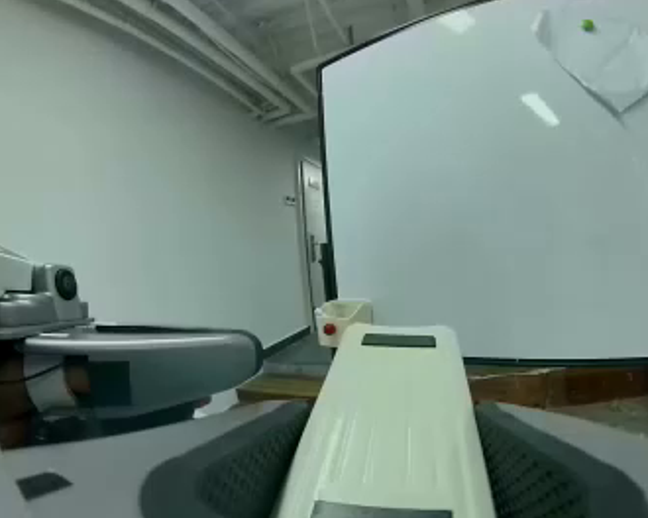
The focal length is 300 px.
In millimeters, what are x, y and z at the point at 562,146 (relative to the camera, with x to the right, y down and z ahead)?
(477, -237, 460)

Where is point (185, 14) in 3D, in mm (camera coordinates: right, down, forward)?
(-872, -1386, 1420)

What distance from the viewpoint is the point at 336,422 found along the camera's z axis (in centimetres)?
9.3

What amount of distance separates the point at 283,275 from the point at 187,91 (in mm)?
1908

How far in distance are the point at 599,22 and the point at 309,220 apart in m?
3.40

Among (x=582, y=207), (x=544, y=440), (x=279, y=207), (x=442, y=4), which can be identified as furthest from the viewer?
(x=279, y=207)

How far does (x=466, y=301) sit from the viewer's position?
62.5 centimetres

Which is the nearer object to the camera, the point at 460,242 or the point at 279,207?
the point at 460,242

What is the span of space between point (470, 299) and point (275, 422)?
62.9cm

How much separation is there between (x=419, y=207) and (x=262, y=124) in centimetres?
271.7

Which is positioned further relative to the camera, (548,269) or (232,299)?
(232,299)

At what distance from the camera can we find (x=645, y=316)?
367 millimetres

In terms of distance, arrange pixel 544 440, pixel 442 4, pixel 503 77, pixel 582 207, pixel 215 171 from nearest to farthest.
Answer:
pixel 544 440
pixel 582 207
pixel 503 77
pixel 442 4
pixel 215 171

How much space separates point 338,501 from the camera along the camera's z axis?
0.07 meters

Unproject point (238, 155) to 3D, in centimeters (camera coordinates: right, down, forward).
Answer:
(-78.3, -91.0, 261.8)

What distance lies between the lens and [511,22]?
0.49 m

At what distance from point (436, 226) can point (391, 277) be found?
0.18m

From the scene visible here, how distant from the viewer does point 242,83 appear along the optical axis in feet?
7.77

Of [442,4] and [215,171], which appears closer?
[442,4]

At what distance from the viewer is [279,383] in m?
2.35

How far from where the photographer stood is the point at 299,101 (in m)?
2.61

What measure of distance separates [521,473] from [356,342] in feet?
0.26

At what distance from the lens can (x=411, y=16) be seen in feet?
5.47
